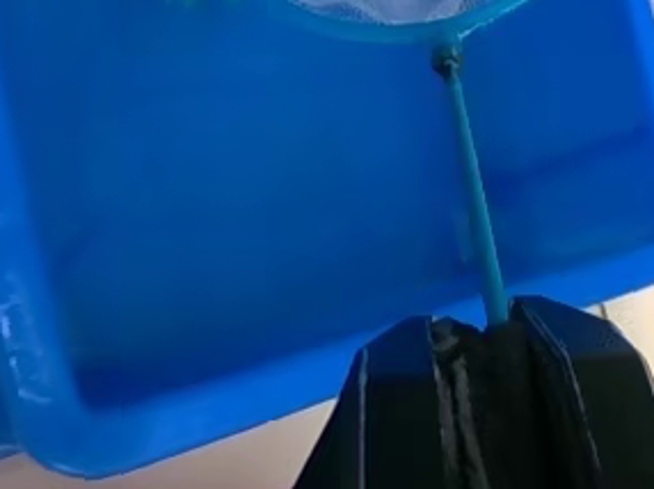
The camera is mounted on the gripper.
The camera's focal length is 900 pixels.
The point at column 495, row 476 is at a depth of 0.07 metres.
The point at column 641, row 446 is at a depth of 0.06 metres.
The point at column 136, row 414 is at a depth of 0.15 metres.
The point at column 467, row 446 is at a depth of 0.07 metres.
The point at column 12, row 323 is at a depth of 0.14 metres.
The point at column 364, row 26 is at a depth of 0.19 metres.
